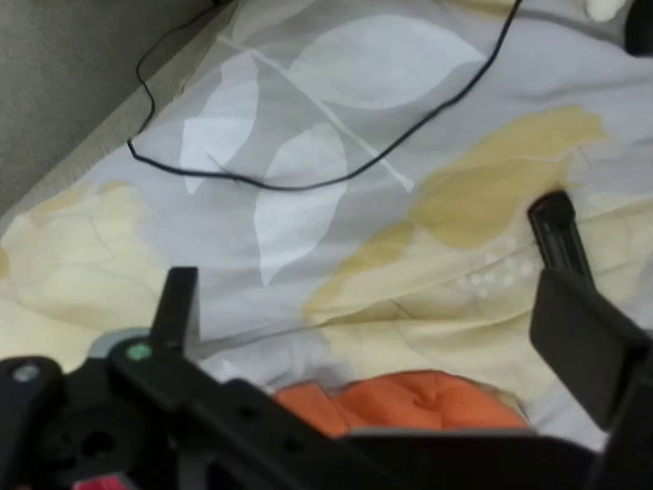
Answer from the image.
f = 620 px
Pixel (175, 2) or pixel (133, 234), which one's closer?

Pixel (133, 234).

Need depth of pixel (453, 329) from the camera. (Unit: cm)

Approx. 75.0 cm.

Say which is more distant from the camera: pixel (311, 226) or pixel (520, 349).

Pixel (520, 349).

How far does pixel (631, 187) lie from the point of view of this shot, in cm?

Approx. 75.9 cm.

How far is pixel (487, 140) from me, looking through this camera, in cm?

Approx. 68.4 cm.

